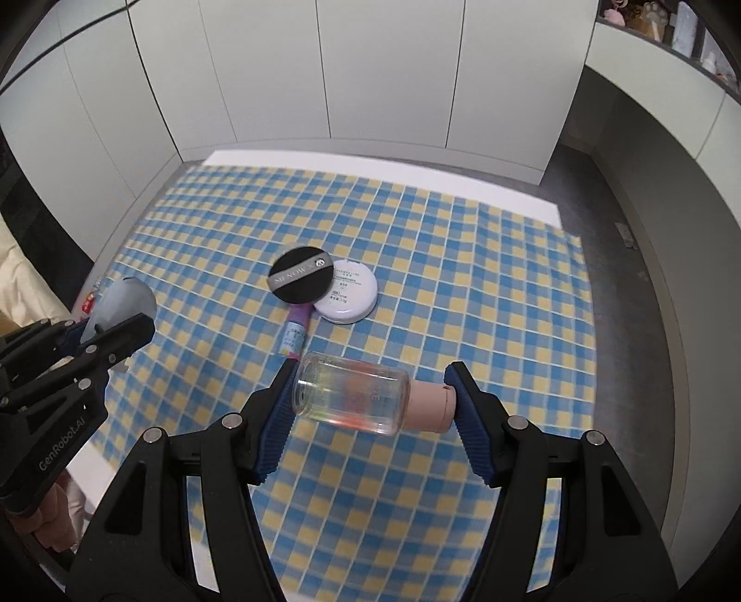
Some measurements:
Operator: Measuring horizontal pixel position from the image's left edge, is the pink cap @ (430, 408) nearer to that edge than the purple tube?
(A) yes (B) no
Robot: B
Operator: Someone says the purple tube is farther from the camera than the pink cap @ (430, 408). Are they right?
(A) no (B) yes
Robot: B
Operator: If a point cloud filter discards everything nearer than a cutoff distance, which of the white compact or the pink cap @ (430, 408) could survive while the other is cut?
(A) the white compact (B) the pink cap
Robot: A
Operator: Suppose I flip the picture like a mirror. Where does the purple tube land relative to the pink cap @ (430, 408): left or right?
(A) right (B) left
Robot: A
Operator: Which word should not go in the gap of 'in real life, the pink cap @ (430, 408) is ___ than the white compact', smaller or bigger?
(A) smaller (B) bigger
Robot: B
Operator: Would making a life-size cutout of the pink cap @ (430, 408) as large as the white compact really is require scaling it down?
(A) yes (B) no
Robot: B
